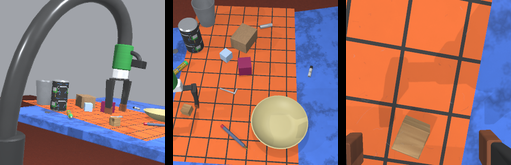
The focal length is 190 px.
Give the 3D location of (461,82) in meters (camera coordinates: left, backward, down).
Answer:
(-0.034, -0.197, 0.000)

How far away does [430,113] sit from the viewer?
201 millimetres

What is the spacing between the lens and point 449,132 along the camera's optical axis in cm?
20.2

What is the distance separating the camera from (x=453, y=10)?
19.1 centimetres

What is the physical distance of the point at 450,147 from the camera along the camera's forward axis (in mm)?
203

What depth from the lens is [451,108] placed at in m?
0.200

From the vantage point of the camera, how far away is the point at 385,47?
0.641 feet

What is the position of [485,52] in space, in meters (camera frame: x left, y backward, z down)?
(-0.059, -0.195, -0.031)

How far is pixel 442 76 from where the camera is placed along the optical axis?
0.197 m

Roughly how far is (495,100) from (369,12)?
6.12 inches

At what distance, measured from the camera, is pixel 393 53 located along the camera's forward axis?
0.642 ft

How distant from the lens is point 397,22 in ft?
0.634

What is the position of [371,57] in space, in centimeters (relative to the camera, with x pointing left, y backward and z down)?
(5.7, -19.6, -2.5)
